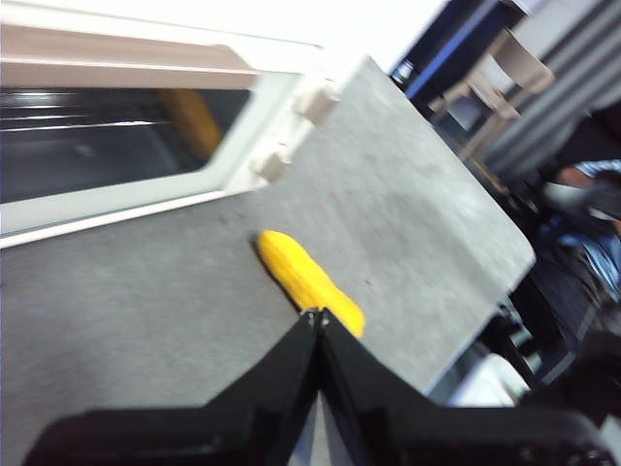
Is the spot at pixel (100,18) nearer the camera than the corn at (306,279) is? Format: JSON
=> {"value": true}
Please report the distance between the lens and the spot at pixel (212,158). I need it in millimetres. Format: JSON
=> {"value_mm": 349}
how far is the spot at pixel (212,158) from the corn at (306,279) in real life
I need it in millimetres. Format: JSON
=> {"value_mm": 136}
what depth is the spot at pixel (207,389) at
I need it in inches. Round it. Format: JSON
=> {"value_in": 13}
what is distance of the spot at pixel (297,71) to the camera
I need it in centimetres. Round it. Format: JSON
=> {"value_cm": 31}
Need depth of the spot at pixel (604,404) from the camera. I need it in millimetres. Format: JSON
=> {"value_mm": 351}
